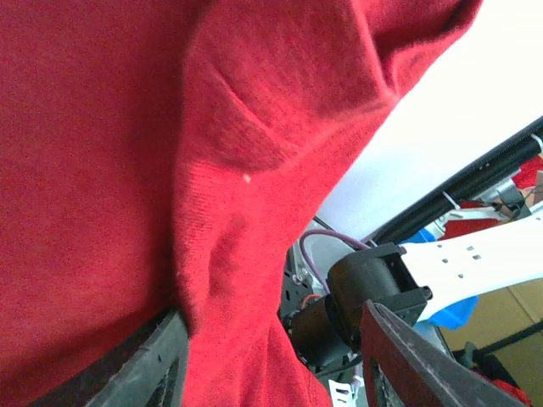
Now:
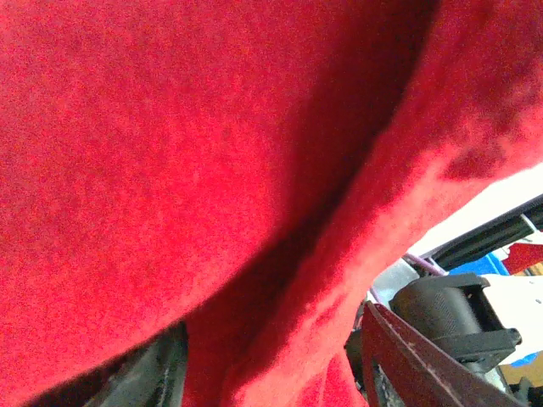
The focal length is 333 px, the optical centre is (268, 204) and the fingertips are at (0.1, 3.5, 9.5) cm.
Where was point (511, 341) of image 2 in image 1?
[423, 297]
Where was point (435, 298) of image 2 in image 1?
[361, 269]
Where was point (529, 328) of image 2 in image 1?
[439, 285]
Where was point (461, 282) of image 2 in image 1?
[381, 253]
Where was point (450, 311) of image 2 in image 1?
[374, 278]
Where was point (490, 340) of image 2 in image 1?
[407, 298]
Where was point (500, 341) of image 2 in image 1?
[415, 298]
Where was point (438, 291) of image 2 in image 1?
[363, 262]
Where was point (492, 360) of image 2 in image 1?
[411, 316]
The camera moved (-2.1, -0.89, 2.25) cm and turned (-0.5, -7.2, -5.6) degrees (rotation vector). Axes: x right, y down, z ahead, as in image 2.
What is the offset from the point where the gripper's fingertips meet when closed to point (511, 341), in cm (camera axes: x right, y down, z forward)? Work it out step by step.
Match in image 1: (423, 297)
Lens distortion: small
With the camera's turn undone = (423, 297) rotated by (0.5, 7.2, 5.6) degrees = (466, 318)
Disparity in x = 466 - 511 = -45 px
Pixels from centre = 466 - 268 = 198 px
Depth = (focal length * move right - pixels from centre * move ahead) / disparity = (333 * (-2.1) - 198 * 2.25) / (-45) = (-699.3 - 445.5) / (-45) = -1144.8 / (-45) = 25.4 cm
Right of the camera: about 18.8 cm
Down from the camera: about 10.5 cm
From the fingertips = (right, down, depth) - fingertips = (18.8, 10.5, 25.4) - (0.1, 3.5, 9.5) = (18.7, 7.0, 15.9) cm
Between the fingers? no
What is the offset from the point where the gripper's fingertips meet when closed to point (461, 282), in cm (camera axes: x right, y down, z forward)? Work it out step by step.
Match in image 1: (381, 253)
Lens distortion: small
With the camera's turn undone = (381, 253) rotated by (0.5, 7.2, 5.6) degrees = (424, 266)
Disparity in x = 424 - 461 = -37 px
Pixels from centre = 424 - 268 = 156 px
Depth = (focal length * move right - pixels from centre * move ahead) / disparity = (333 * (-2.1) - 156 * 2.25) / (-37) = (-699.3 - 351) / (-37) = -1050.3 / (-37) = 28.4 cm
Right of the camera: about 16.6 cm
Down from the camera: about 6.8 cm
From the fingertips = (right, down, depth) - fingertips = (16.6, 6.8, 28.4) - (0.1, 3.5, 9.5) = (16.5, 3.3, 18.9) cm
Between the fingers? no
